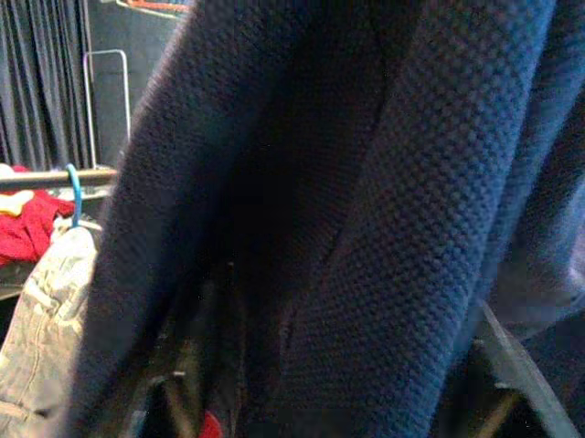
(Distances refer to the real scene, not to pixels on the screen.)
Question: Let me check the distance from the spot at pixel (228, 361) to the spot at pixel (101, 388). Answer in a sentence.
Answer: I get 26 mm.

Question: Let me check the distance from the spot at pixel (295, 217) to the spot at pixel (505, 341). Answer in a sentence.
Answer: I get 46 mm.

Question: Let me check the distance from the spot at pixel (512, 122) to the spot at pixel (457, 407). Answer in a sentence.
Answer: I get 51 mm.

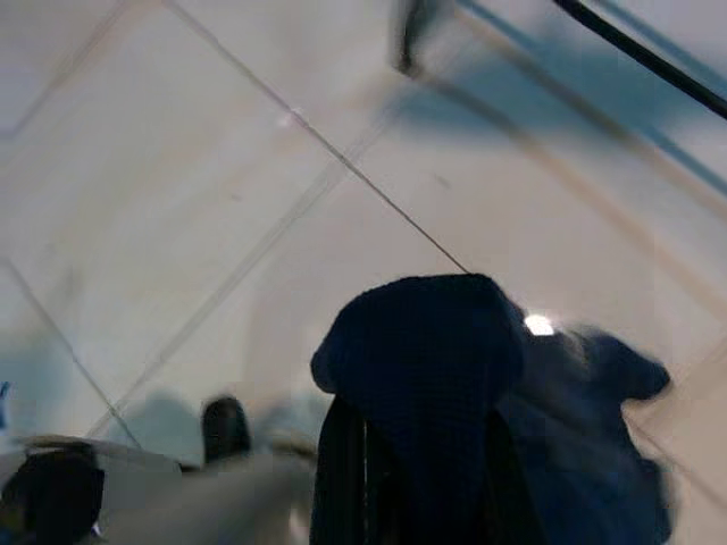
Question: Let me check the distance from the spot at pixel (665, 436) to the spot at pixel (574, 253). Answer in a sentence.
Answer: I get 229 mm.

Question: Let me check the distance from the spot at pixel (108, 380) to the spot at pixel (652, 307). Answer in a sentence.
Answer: I get 739 mm.

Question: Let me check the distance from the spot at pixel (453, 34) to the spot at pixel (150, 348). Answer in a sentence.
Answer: I get 632 mm.

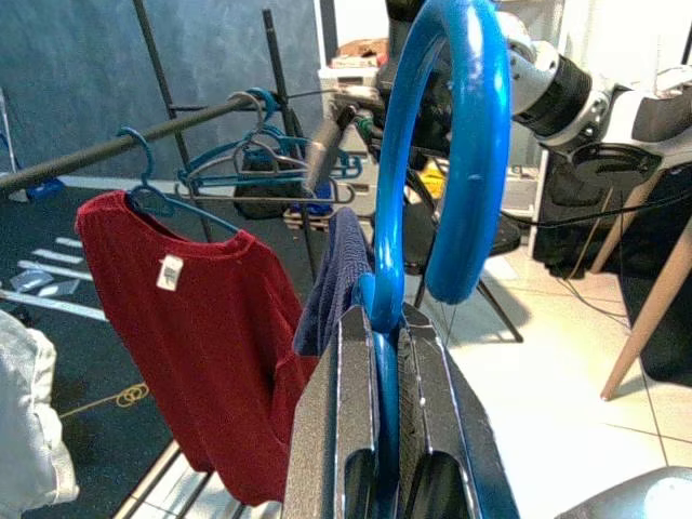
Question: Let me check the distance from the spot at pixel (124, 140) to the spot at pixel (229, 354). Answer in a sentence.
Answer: I get 294 mm.

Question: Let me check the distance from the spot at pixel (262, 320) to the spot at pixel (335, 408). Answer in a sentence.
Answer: I get 517 mm.

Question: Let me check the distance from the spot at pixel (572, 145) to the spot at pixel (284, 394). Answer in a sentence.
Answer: I get 470 mm.

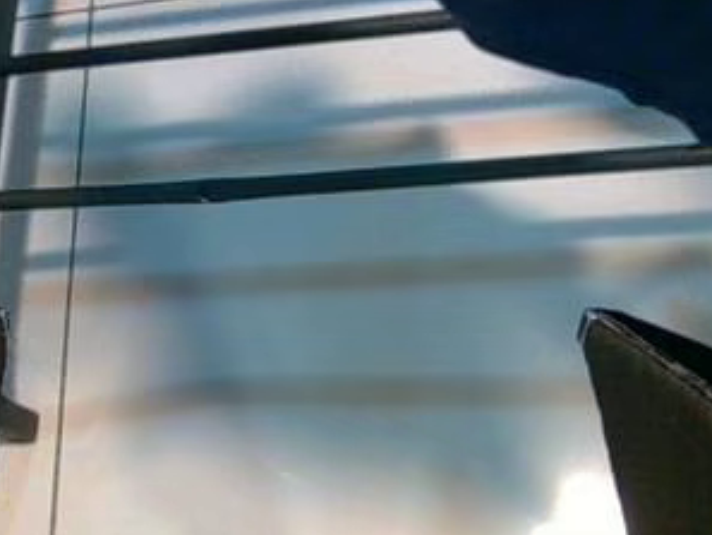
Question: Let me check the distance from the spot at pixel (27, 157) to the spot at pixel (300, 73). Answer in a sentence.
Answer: I get 239 mm.

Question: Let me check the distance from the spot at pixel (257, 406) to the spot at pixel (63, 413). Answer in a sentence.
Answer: I get 146 mm.

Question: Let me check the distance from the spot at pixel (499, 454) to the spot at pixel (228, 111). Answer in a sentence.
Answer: I get 335 mm.

